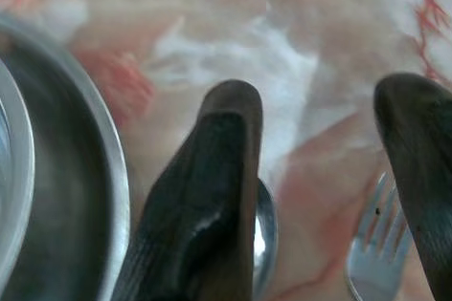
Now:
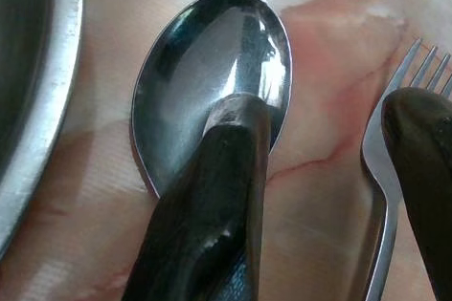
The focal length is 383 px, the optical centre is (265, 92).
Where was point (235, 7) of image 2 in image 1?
hidden
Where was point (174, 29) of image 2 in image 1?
hidden
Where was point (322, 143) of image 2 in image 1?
[311, 267]
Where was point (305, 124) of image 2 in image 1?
[296, 253]
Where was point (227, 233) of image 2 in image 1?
on the gripper
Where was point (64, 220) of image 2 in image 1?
out of view
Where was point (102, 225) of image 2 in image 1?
out of view
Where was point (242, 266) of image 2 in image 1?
on the gripper
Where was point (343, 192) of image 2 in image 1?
out of view
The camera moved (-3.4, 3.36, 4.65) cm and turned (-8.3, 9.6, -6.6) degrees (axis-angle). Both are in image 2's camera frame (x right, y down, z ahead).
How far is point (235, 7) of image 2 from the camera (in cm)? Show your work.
Same point in image 1: hidden, so can't triangulate
Depth by eye ~ 12.9 cm
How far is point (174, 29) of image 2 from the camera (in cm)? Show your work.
Same point in image 1: hidden, so can't triangulate
Depth by eye ~ 11.8 cm
